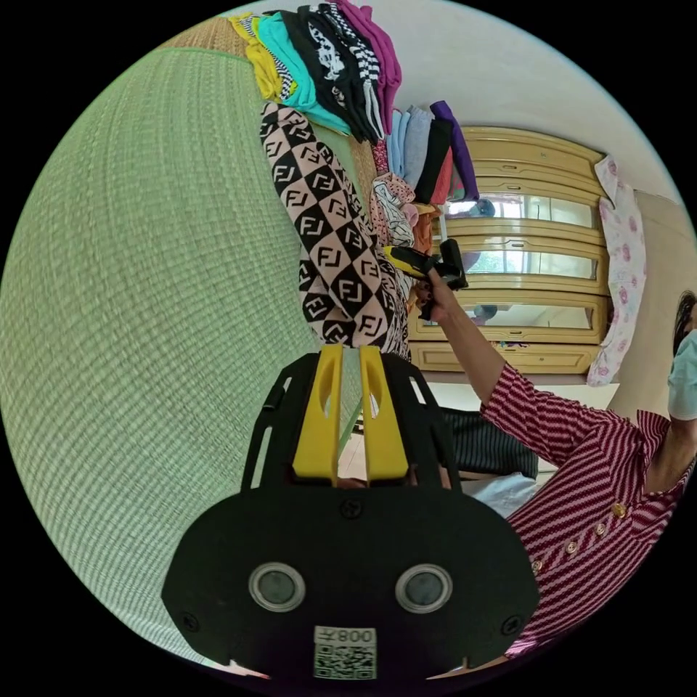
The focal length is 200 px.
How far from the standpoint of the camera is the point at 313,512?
0.05 meters

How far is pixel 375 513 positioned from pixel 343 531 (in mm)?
10

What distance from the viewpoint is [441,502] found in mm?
48

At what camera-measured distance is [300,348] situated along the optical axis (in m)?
0.28

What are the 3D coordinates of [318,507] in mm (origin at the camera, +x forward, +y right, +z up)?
(48, -10, -43)

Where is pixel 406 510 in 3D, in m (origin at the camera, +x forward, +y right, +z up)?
(0.047, 0.015, -0.043)

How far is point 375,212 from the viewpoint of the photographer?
55.6 cm

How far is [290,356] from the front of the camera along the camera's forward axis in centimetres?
26.3

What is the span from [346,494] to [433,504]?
2.6 cm

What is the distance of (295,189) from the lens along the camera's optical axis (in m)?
0.19

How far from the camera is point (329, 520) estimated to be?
4.5cm

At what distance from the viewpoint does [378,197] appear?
1.847ft

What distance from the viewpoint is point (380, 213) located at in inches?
22.46

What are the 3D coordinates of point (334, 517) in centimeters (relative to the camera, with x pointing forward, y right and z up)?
(4.5, -0.5, -4.4)
